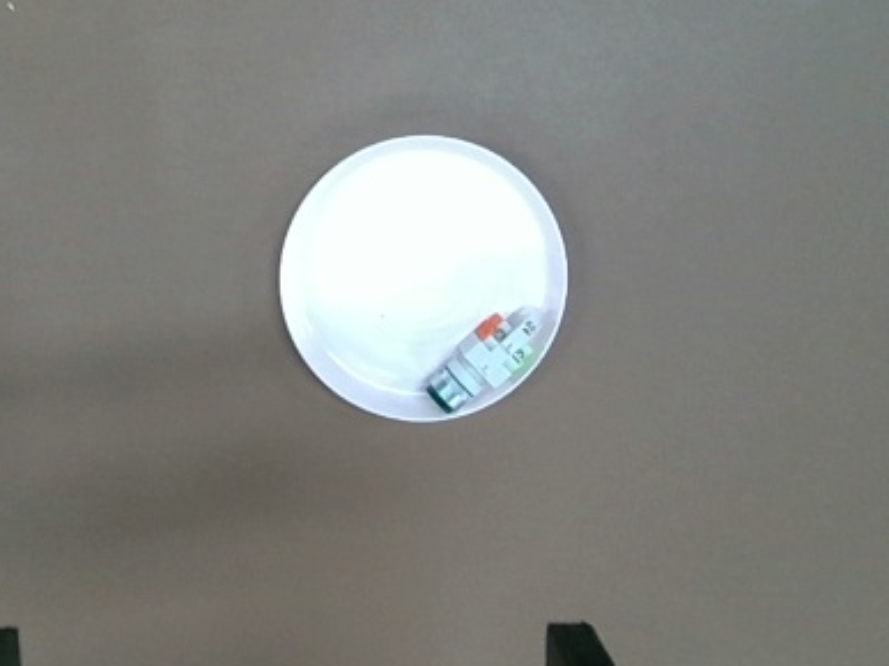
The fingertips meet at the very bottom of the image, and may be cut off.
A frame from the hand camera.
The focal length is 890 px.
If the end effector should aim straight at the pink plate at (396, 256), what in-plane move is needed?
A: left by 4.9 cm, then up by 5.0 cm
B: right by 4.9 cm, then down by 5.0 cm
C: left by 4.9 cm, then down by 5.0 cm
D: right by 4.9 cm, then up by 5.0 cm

D

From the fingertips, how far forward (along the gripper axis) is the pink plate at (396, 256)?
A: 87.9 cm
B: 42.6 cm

B

